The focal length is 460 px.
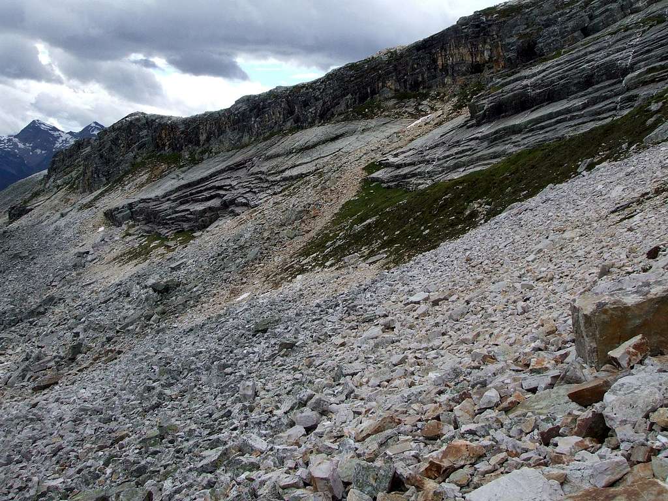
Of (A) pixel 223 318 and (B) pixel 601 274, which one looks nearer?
(B) pixel 601 274

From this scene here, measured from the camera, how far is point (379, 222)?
3506 centimetres

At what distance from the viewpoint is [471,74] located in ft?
210

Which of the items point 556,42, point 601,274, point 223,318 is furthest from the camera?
point 556,42

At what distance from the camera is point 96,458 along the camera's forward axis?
16.5 m

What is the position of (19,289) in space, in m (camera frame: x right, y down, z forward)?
(-39.41, 4.87, 57.12)

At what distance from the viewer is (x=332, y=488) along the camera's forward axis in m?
8.28

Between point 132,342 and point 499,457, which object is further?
point 132,342

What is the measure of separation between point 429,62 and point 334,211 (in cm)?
3646

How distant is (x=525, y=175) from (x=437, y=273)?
12.7 metres

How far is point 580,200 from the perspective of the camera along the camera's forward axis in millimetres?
21500

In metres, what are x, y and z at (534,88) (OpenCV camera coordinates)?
(17.55, -14.19, 39.84)

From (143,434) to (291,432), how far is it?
804cm

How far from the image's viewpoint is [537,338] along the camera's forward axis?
1127 centimetres

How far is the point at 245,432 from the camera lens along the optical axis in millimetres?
13578

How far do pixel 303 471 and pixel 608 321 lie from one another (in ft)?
21.8

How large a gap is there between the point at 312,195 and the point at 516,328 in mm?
38352

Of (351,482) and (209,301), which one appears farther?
(209,301)

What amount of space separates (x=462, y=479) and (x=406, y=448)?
68.8 inches

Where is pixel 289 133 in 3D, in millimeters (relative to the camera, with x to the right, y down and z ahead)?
(-7164, -18773, 73000)

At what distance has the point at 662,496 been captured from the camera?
486 centimetres

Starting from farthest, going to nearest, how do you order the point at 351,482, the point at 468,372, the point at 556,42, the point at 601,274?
the point at 556,42 → the point at 601,274 → the point at 468,372 → the point at 351,482

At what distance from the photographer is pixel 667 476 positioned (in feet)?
17.0
